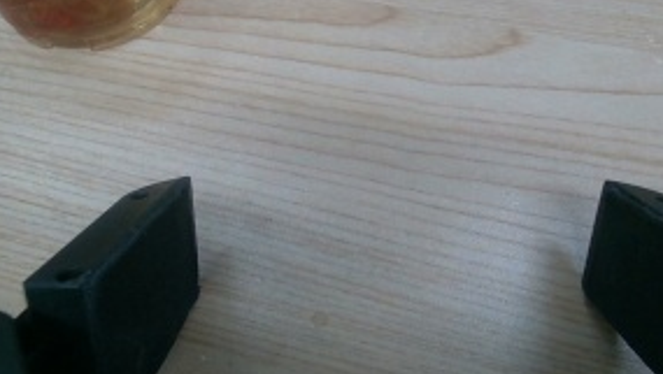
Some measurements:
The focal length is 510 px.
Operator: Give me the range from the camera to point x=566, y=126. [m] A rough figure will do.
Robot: Estimated at 0.12 m.
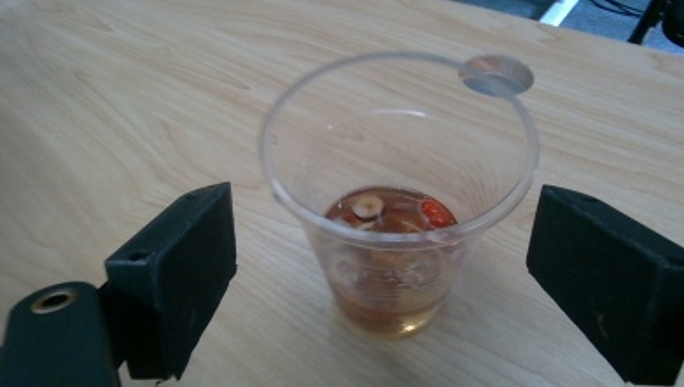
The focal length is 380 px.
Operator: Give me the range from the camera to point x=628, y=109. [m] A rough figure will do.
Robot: Estimated at 0.23 m.
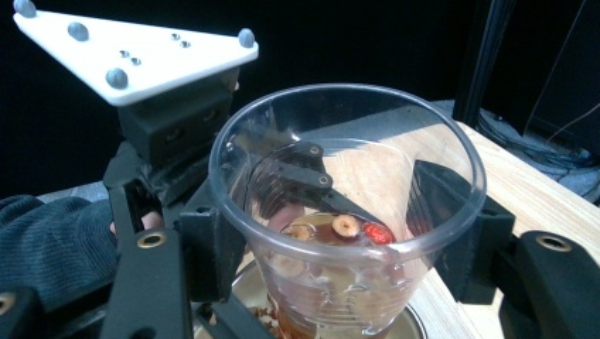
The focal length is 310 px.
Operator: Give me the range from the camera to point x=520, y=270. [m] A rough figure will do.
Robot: Estimated at 0.06 m.
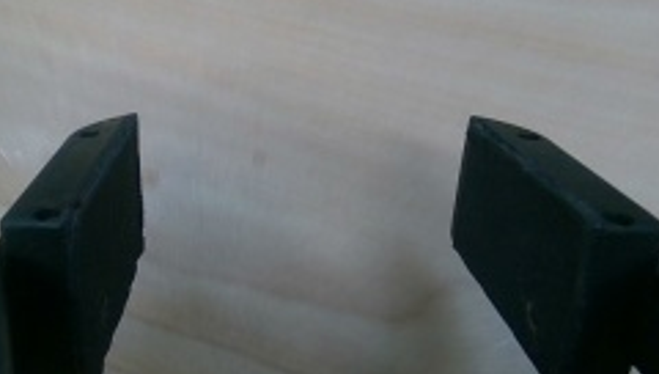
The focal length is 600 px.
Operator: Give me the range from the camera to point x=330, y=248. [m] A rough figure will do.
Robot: Estimated at 0.12 m.
